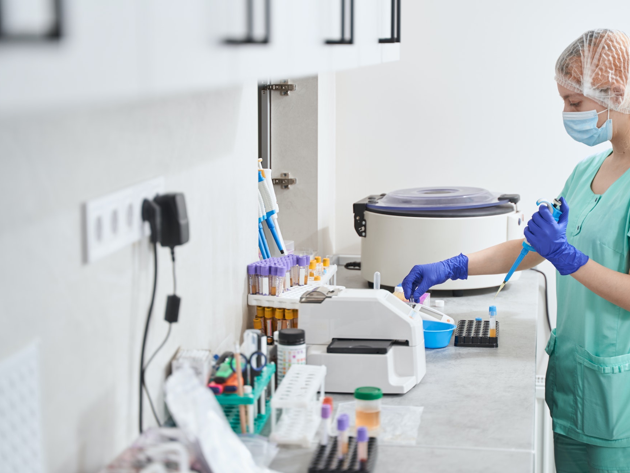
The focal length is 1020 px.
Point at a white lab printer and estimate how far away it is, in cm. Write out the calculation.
Pixel: (363, 338)
Opposite edges: (299, 306), (424, 370)
Size in pixels = √((424 − 299)² + (370 − 306)²) = 140 px
Real size ≈ 24.7 cm
Distance from the camera = focal length × real size / size in pixels = 1020 × 24.7 / 140 = 180.0 cm
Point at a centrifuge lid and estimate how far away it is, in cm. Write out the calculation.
Pixel: (436, 198)
Opposite edges: (368, 201), (505, 201)
Size in pixels = 505 − 368 = 137 px
Real size ≈ 33.4 cm
Distance from the camera = focal length × real size / size in pixels = 1020 × 33.4 / 137 = 248.7 cm
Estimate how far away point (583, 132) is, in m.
1.966
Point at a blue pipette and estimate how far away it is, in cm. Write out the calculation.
Pixel: (525, 244)
Opposite edges: (494, 298), (556, 199)
Size in pixels = √((556 − 494)² + (298 − 199)²) = 117 px
Real size ≈ 22.4 cm
Distance from the camera = focal length × real size / size in pixels = 1020 × 22.4 / 117 = 195.3 cm
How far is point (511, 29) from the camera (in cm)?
271.8
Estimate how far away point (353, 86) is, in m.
2.825
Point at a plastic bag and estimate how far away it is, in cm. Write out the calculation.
Pixel: (389, 422)
Opposite edges: (335, 413), (418, 427)
Size in pixels = √((418 − 335)² + (427 − 413)²) = 84 px
Real size ≈ 13.6 cm
Distance from the camera = focal length × real size / size in pixels = 1020 × 13.6 / 84 = 165.1 cm
